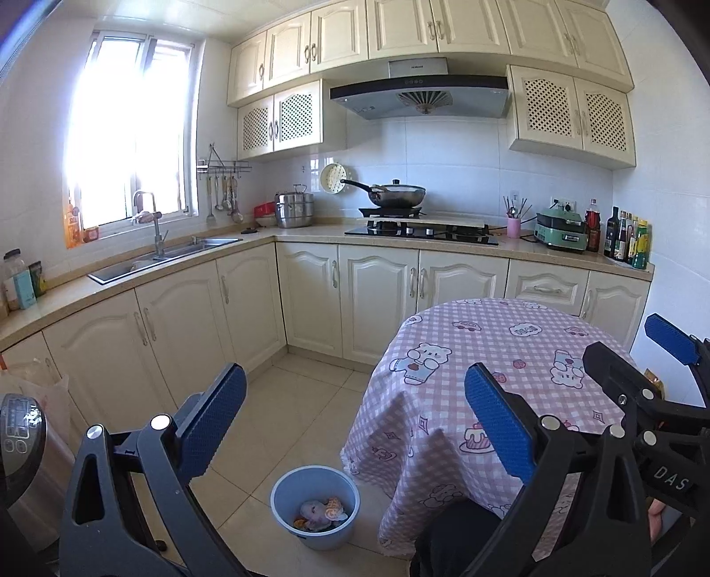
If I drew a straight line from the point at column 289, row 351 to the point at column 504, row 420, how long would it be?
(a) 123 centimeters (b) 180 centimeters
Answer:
(b) 180 centimeters
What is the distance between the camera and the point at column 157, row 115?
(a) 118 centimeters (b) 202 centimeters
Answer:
(a) 118 centimeters
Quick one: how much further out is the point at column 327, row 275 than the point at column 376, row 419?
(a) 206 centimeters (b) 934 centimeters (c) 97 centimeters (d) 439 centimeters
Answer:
(c) 97 centimeters
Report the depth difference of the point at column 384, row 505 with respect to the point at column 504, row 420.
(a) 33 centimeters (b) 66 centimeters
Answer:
(b) 66 centimeters
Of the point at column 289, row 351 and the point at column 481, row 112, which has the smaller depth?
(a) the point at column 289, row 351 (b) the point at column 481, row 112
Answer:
(b) the point at column 481, row 112
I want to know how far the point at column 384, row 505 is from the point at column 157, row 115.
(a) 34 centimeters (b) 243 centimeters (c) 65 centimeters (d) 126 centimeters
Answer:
(b) 243 centimeters
